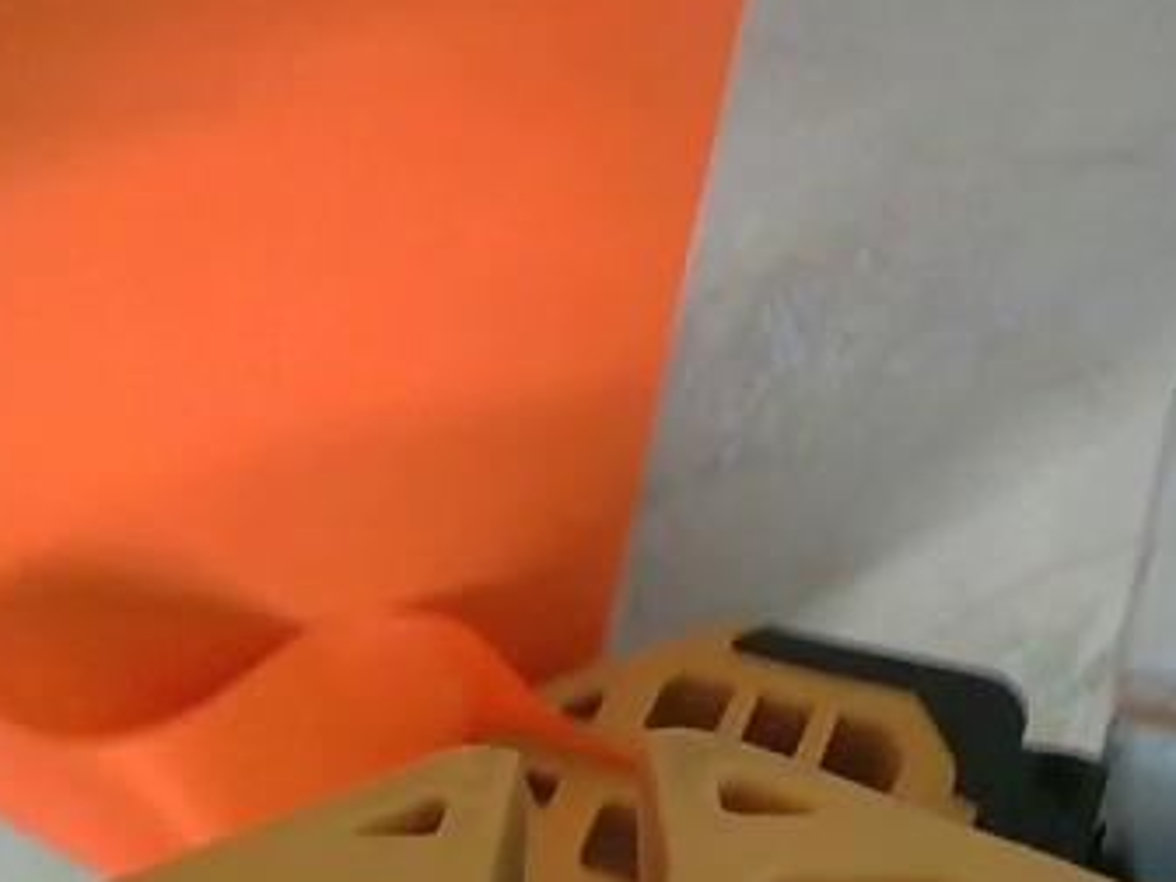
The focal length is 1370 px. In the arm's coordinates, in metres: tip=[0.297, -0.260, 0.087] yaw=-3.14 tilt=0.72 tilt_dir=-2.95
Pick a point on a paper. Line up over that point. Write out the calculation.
Paper: pixel (295, 201)
Going straight down, the gripper lands at: (137, 449)
Offset right in the image ≈ 0.020 m
Offset up in the image ≈ 0.024 m
Image right, in the arm's axes = (cos(yaw), sin(yaw)) = (cos(-3.14), sin(-3.14)) = (-1.000, -0.002)
Image up, in the arm's axes = (-sin(yaw), cos(yaw)) = (0.002, -1.000)
Move = offset right · image right + offset up · image up = 0.020 · (-1.000, -0.002) + 0.024 · (0.002, -1.000) = (-0.020, -0.024) m
Target = tip + move = (0.297, -0.260) + (-0.020, -0.024) = (0.277, -0.284) m
Length of the move = √((-0.020)² + (-0.024)²) = 0.031 m
Lined up before the move (within 0.02 m)? 0.031 ≥ 0.02, so no
